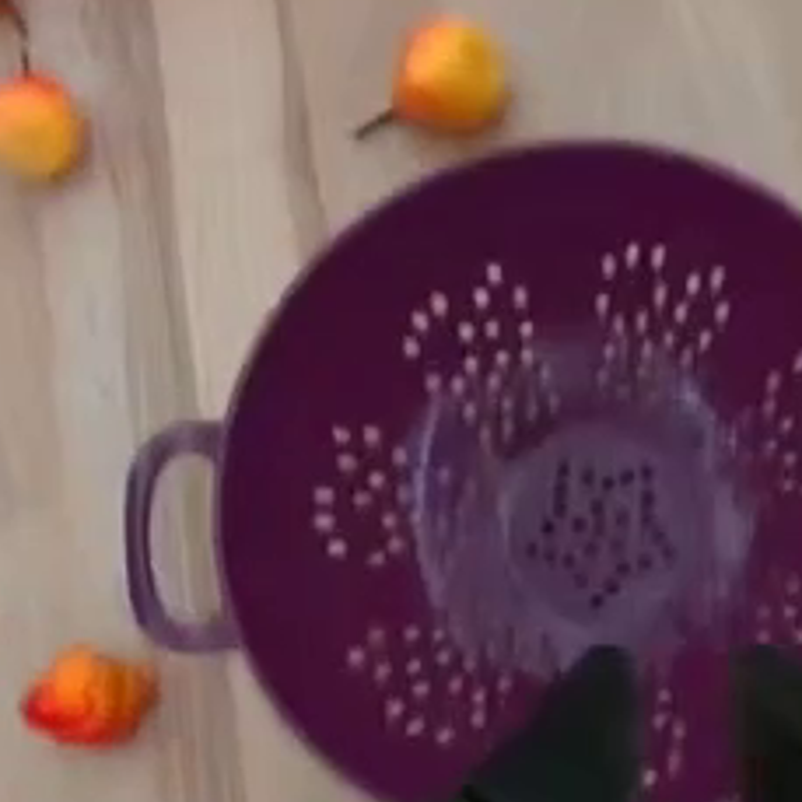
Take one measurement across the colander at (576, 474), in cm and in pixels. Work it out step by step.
Actual size ≈ 15.3 cm
Edges: (334, 765), (793, 214)
Apparent size = sqrt((793 - 334)^2 + (765 - 214)^2) = 717 px
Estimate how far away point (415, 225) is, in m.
0.26
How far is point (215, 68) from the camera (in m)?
0.36
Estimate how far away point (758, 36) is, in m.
0.33
